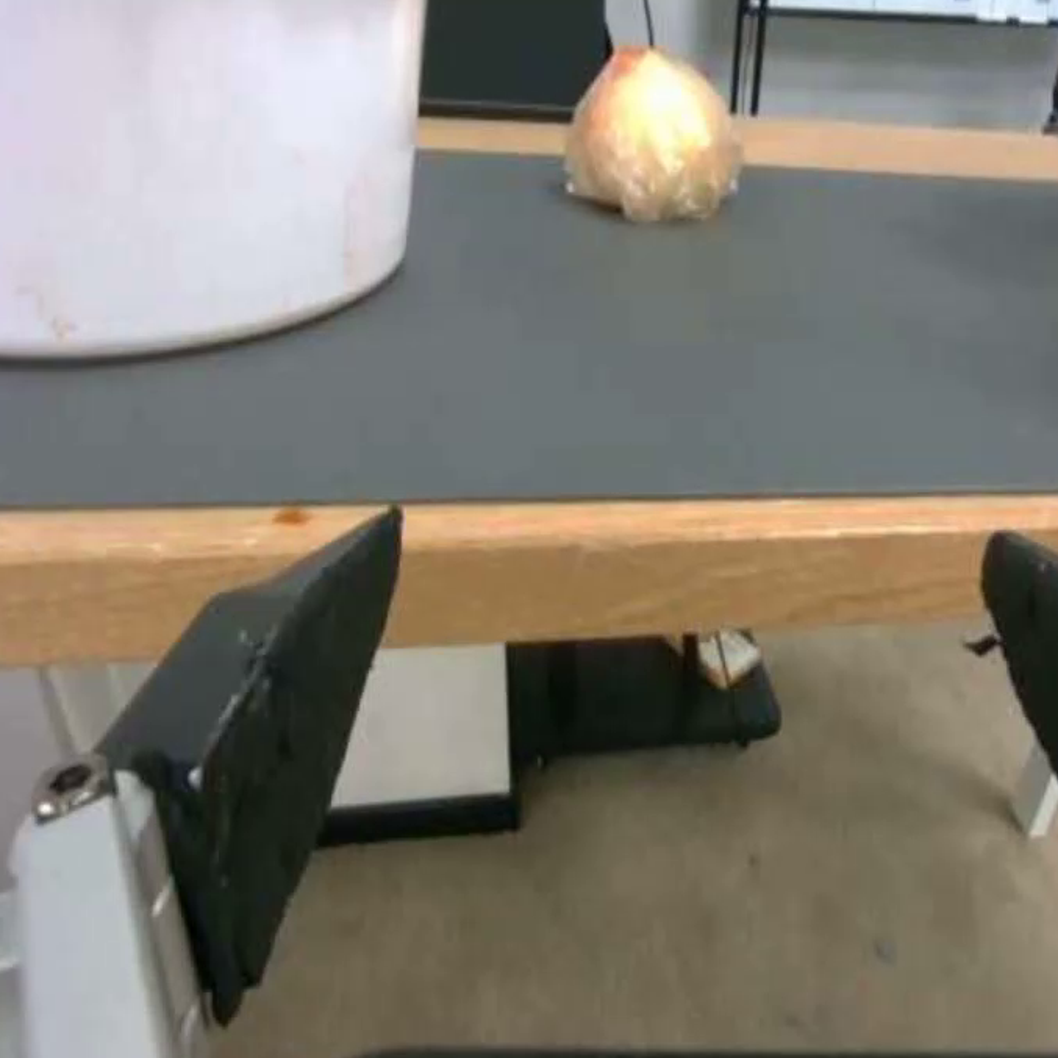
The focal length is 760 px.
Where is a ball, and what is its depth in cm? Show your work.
Location: (652, 138)
Endpoints: (577, 104), (739, 175)
Apparent span = √((739 - 577)² + (175 - 104)²) = 177 px
Real span ≈ 9.3 cm
Depth = focal length × real span / apparent span = 760 × 9.3 / 177 = 39.9 cm
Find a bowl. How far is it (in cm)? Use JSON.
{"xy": [149, 163], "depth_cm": 21.9}
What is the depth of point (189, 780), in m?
0.081
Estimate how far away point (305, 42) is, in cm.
23.2
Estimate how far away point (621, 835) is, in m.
1.155
